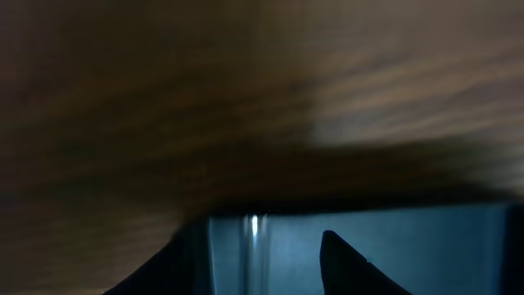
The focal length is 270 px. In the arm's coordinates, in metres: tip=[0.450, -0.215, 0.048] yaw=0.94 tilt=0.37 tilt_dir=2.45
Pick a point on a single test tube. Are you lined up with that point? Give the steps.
Single test tube: at (255, 253)
Spot straight below the gripper: (256, 204)
Offset right in the image ≈ 0.000 m
Offset up in the image ≈ -0.029 m
Image right, in the arm's axes = (cos(yaw), sin(yaw)) = (cos(0.94), sin(0.94)) = (0.590, 0.808)
Image up, in the arm's axes = (-sin(yaw), cos(yaw)) = (-0.808, 0.590)
Move = offset right × image right + offset up × image up = 0.000 × (0.590, 0.808) + (-0.029) × (-0.808, 0.590) = (0.023, -0.017) m
Goal = tip + move = (0.450, -0.215) + (0.023, -0.017) = (0.473, -0.232) m
Length of the move = √(0.023² + (-0.017)²) = 0.029 m
Lined up (within 0.02 m)? 0.029 ≥ 0.02, so no
